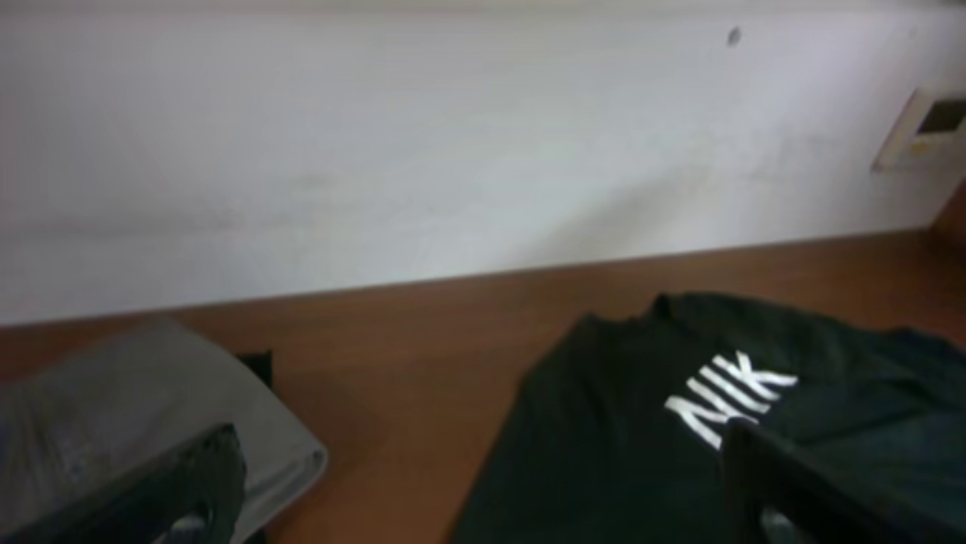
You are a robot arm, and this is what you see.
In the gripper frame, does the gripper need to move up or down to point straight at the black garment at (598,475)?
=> down
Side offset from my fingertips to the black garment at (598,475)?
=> 11.1 cm to the right
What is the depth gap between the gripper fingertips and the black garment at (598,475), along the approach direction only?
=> about 27.0 cm
